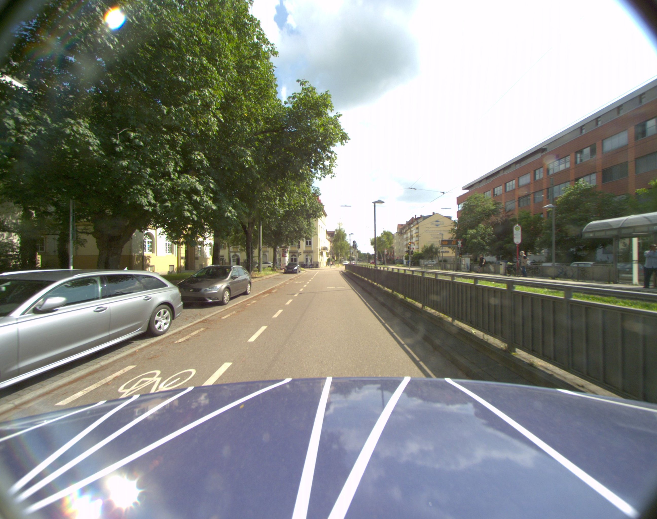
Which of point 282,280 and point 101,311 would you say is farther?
point 282,280

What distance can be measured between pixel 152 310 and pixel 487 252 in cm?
3814

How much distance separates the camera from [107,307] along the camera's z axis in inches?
158

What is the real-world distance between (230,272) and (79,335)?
6387 millimetres

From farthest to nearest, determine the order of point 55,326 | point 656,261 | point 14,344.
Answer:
point 656,261
point 55,326
point 14,344

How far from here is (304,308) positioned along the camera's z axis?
27.4ft

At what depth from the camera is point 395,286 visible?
831 cm

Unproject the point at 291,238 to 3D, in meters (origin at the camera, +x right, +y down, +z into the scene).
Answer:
(-6.53, -3.93, 39.23)

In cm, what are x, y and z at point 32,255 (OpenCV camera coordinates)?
(-2204, -48, 1712)

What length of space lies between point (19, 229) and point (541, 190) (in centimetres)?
6683

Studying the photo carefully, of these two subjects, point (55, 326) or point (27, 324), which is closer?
point (27, 324)

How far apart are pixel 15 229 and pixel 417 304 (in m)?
26.2

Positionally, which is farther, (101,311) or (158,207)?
(158,207)

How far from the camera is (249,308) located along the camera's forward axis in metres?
8.82

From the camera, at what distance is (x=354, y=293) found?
38.8 feet

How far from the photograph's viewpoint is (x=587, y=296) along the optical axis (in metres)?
10.1

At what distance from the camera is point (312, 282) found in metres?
18.1

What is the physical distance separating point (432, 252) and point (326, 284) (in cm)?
4310

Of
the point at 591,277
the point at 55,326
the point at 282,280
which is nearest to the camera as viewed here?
the point at 55,326

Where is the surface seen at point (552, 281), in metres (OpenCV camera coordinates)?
(13.56, 1.19, 14.04)

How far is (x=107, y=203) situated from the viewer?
25.1 feet

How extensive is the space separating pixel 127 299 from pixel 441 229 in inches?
3436

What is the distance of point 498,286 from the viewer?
13893 mm
